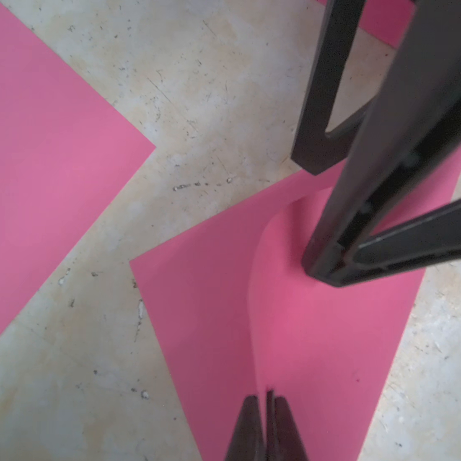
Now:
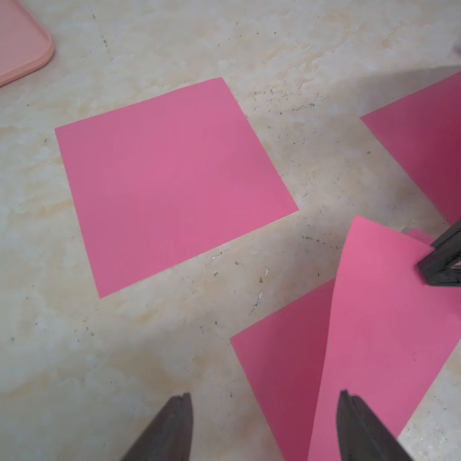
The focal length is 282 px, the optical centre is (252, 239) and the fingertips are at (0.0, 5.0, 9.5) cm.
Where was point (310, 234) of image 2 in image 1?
[184, 178]
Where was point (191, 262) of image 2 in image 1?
[35, 301]
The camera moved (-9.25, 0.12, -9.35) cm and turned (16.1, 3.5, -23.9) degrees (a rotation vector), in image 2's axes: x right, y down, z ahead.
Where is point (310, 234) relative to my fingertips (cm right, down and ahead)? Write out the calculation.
In image 1: (184, 178)
Lens distortion: small
Corrected for the turn = (184, 178) rotated by (-16.1, -3.5, 23.9) degrees = (182, 230)
Shift in x = 182 - 310 = -128 px
Pixels from centre = 182 - 252 = -70 px
Depth = (focal length × move right - pixels from centre × move ahead) / shift = (282 × (-9.25) - (-70) × (-9.35)) / (-128) = (-2608.5 - 654.5) / (-128) = -3263 / (-128) = 25.5 cm
Right of the camera = (x - centre x) × depth / focal length = (310 - 252) × 25.5 / 282 = 5.2 cm
Down from the camera = (y - centre y) × depth / focal length = (234 - 239) × 25.5 / 282 = -0.5 cm
From the fingertips = (right, down, depth) - fingertips = (5.2, -0.5, 25.5) - (0.0, 5.0, 9.5) = (5.2, -5.5, 16.0) cm
Would the fingertips close on that exact spot? no
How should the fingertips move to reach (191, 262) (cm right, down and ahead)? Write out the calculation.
In image 1: (35, 301)
Lens distortion: small
Corrected for the turn = (35, 301) rotated by (-16.1, -3.5, 23.9) degrees = (-32, 282)
Shift in x = -32 - 191 = -223 px
Pixels from centre = -32 - 252 = -284 px
Depth = (focal length × move right - pixels from centre × move ahead) / shift = (282 × (-9.25) - (-284) × (-9.35)) / (-223) = (-2608.5 - 2655.4) / (-223) = -5263.9 / (-223) = 23.6 cm
Right of the camera = (x - centre x) × depth / focal length = (191 - 252) × 23.6 / 282 = -5.1 cm
Down from the camera = (y - centre y) × depth / focal length = (262 - 239) × 23.6 / 282 = 1.9 cm
From the fingertips = (right, down, depth) - fingertips = (-5.1, 1.9, 23.6) - (0.0, 5.0, 9.5) = (-5.1, -3.1, 14.1) cm
Would the fingertips close on that exact spot? no
